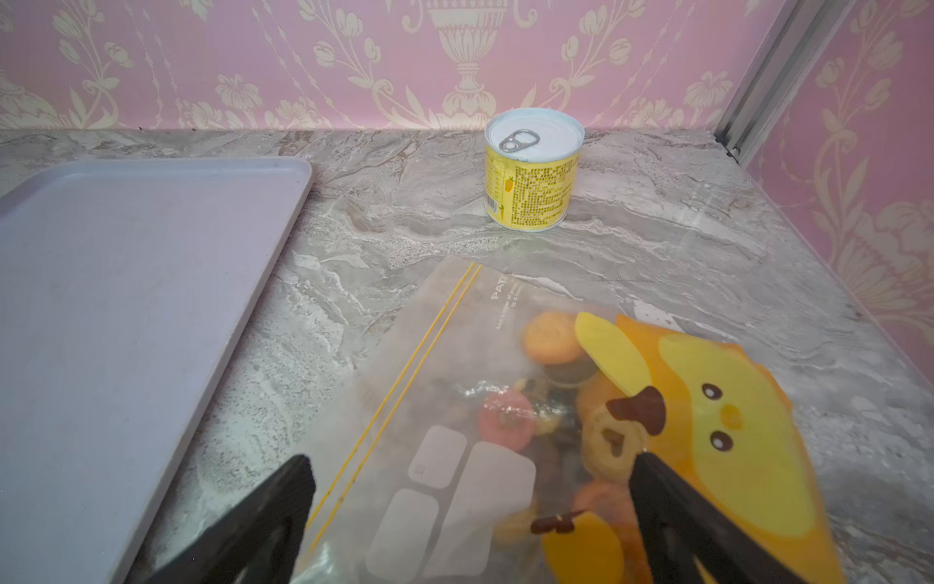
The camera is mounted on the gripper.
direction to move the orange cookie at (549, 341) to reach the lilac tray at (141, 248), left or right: left
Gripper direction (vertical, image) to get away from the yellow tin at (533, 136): down.
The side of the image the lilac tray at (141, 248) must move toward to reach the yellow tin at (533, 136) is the right.
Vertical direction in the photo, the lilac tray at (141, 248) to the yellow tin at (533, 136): up.
